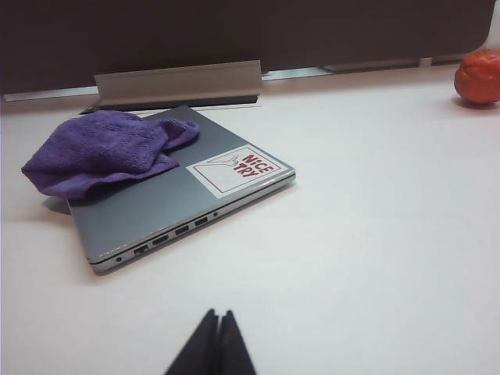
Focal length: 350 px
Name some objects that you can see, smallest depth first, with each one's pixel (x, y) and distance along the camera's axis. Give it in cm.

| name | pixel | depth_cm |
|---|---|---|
| gray laptop | [220, 172] | 41.6 |
| purple cloth | [98, 148] | 41.8 |

